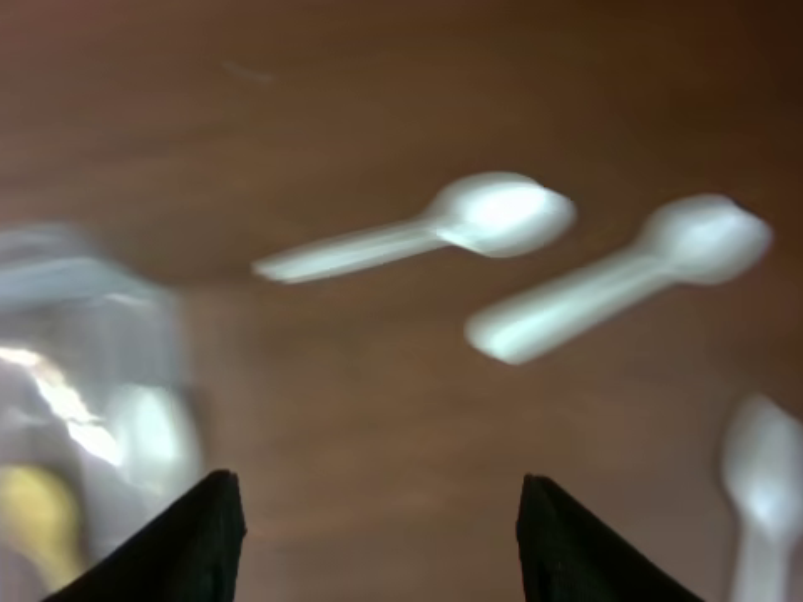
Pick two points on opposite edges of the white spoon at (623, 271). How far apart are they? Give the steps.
Real size: about 17.8 cm
Edges: (466, 335), (757, 218)
Size in pixels = sqrt((757 - 466)^2 + (335 - 218)^2) = 314 px
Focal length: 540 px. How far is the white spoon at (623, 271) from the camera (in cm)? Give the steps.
Depth = focal length * real size / size in pixels = 540 * 17.8 / 314 = 30.6 cm
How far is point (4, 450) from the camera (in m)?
0.32
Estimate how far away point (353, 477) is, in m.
0.30
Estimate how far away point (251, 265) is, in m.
0.32
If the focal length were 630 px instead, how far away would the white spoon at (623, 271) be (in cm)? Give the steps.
Depth = focal length * real size / size in pixels = 630 * 17.8 / 314 = 35.7 cm
